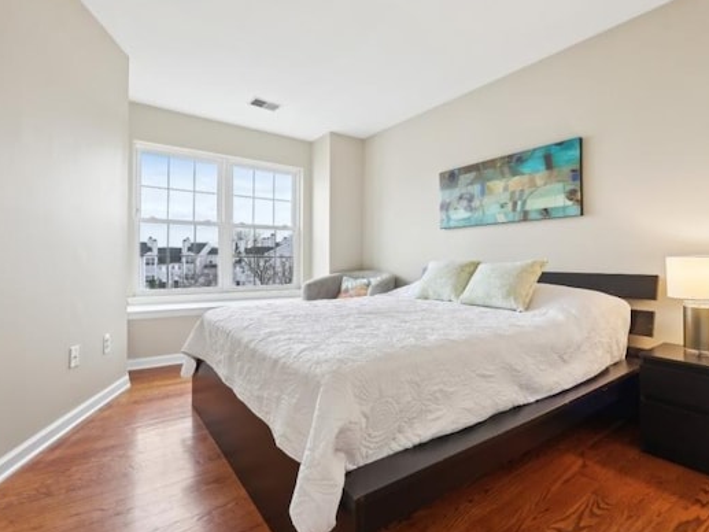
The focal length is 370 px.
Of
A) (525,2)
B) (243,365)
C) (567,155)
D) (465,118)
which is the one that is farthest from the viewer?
(465,118)

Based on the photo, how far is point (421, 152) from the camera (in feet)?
12.9

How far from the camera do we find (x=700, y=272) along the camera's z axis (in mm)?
1979

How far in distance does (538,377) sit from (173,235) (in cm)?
359

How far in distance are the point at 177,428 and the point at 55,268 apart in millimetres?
1192

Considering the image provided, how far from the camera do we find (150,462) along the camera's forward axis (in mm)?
1843

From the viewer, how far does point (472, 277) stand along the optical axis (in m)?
2.78

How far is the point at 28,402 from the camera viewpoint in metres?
1.84

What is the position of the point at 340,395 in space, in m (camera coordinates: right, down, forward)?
(-0.05, 0.39, 1.14)

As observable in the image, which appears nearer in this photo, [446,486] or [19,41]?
[446,486]

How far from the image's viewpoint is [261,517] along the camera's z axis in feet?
4.88

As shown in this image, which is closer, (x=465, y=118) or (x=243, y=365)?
(x=243, y=365)

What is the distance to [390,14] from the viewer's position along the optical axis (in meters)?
2.34

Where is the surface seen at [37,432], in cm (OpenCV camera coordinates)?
(-169, 89, 189)

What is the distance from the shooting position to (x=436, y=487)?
50.3 inches

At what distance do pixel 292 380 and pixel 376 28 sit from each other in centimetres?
235

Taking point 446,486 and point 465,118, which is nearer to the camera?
point 446,486

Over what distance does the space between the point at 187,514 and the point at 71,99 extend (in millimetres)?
2396

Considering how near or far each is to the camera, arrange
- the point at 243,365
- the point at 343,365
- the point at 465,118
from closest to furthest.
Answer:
the point at 343,365, the point at 243,365, the point at 465,118

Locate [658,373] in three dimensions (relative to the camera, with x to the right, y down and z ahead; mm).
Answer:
(1554, 551, 2020)

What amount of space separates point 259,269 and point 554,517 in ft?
12.0

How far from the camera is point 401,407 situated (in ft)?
4.16

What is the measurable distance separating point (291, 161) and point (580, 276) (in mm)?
3359
